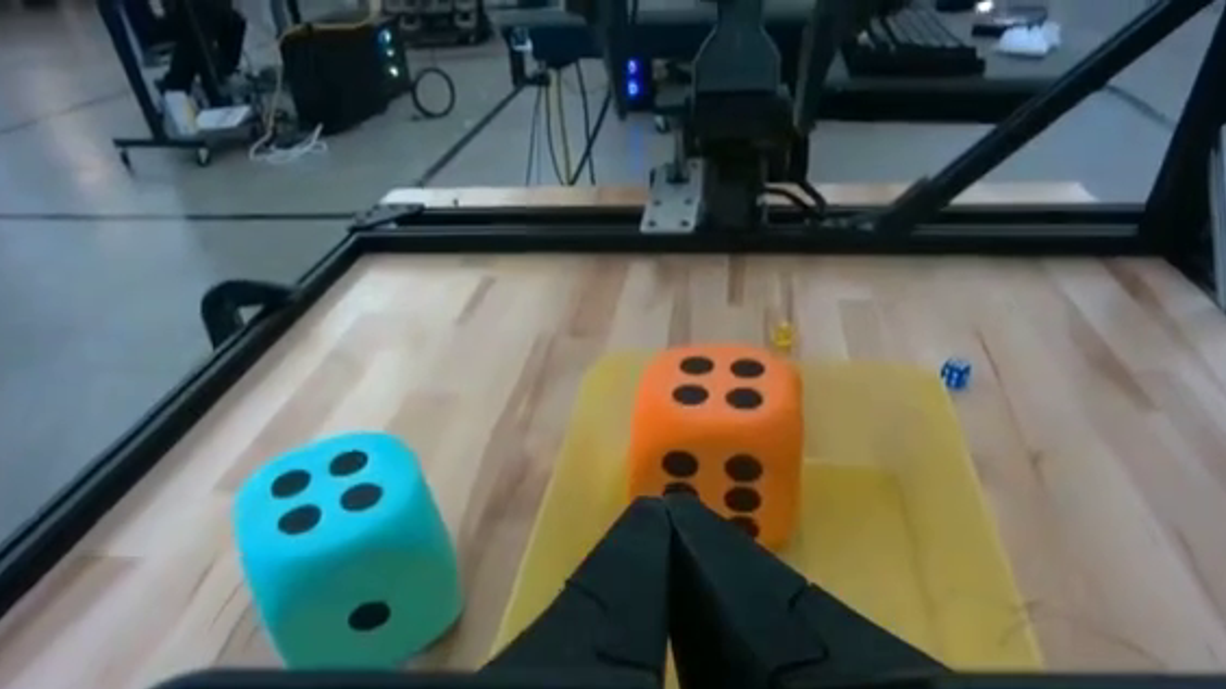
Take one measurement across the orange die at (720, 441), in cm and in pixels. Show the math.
True span ≈ 7.7 cm
Endpoints: (633, 433), (800, 450)
Span in pixels = sqrt((800 - 633)^2 + (450 - 433)^2) = 168 px
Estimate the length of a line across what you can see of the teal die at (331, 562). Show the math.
True span ≈ 7.9 cm
Endpoints: (250, 592), (442, 523)
Span in pixels = sqrt((442 - 250)^2 + (592 - 523)^2) = 204 px
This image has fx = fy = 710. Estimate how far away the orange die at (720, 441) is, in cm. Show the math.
Distance = focal length * true span / span in pixels = 710 * 7.7 / 168 = 32.5 cm
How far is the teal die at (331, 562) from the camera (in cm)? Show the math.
Distance = focal length * true span / span in pixels = 710 * 7.9 / 204 = 27.5 cm
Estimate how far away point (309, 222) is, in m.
3.247
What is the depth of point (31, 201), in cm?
372.8
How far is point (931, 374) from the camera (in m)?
0.367
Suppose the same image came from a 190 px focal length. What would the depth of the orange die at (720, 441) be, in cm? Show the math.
Distance = focal length * true span / span in pixels = 190 * 7.7 / 168 = 8.7 cm
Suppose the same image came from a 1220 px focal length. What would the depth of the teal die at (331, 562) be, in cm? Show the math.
Distance = focal length * true span / span in pixels = 1220 * 7.9 / 204 = 47.2 cm
